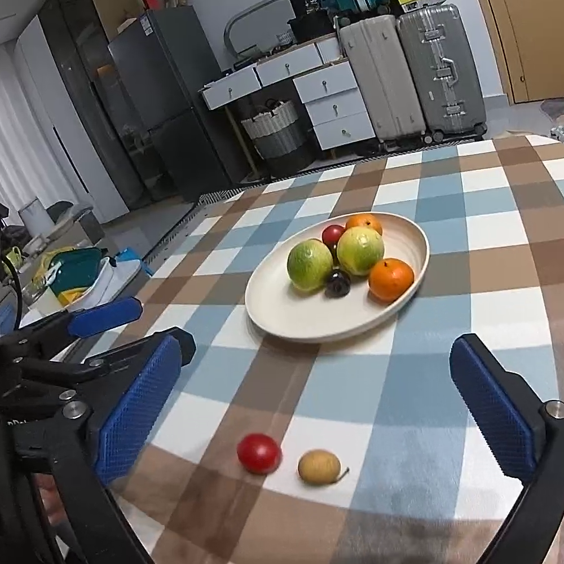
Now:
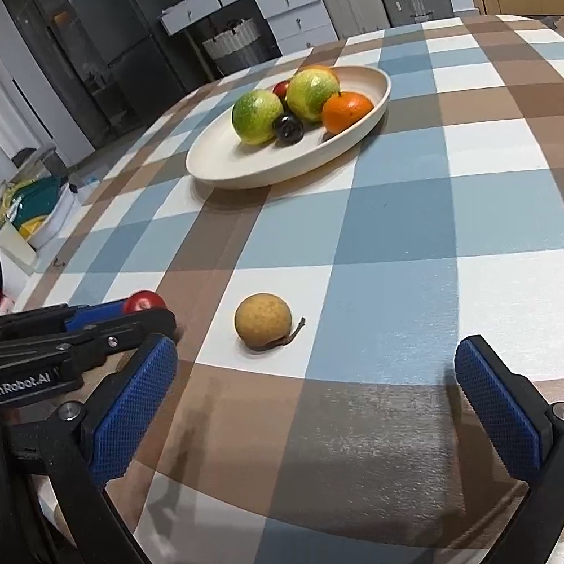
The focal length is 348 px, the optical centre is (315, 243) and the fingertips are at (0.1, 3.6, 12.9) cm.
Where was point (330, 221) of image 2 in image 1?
[372, 384]
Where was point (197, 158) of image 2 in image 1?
[254, 301]
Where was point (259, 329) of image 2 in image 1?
[319, 477]
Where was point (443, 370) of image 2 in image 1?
[448, 508]
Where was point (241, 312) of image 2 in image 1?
[304, 463]
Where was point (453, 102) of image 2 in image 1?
[481, 263]
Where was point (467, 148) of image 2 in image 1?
[488, 322]
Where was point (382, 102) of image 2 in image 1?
[422, 272]
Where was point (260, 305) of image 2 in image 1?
[320, 462]
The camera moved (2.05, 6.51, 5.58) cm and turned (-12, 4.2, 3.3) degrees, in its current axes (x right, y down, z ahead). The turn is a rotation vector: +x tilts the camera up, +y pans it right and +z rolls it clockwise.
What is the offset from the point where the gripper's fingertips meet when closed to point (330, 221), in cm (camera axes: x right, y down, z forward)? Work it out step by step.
Match in image 1: (372, 384)
Lens distortion: too large to triangulate
Estimated depth ≈ 21.1 cm
Right of the camera = (x - centre x) * depth / focal length = (330 - 315) * 21.1 / 348 = 0.9 cm
Down from the camera = (y - centre y) * depth / focal length = (221 - 243) * 21.1 / 348 = -1.3 cm
Offset = (right, down, depth) - fingertips = (0.9, -1.3, 21.1) - (0.1, 3.6, 12.9) = (0.8, -4.9, 8.2) cm
If I closed now, would that point be between the fingertips? no
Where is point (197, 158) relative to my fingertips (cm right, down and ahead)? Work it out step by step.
Match in image 1: (254, 301)
Lens distortion: too large to triangulate
Estimated depth ≈ 30.7 cm
Right of the camera ≈ -11.2 cm
Down from the camera ≈ -8.0 cm
Offset = (right, down, depth) - fingertips = (-11.2, -8.0, 30.7) - (0.1, 3.6, 12.9) = (-11.3, -11.6, 17.8) cm
If I closed now, would that point be between the fingertips? no
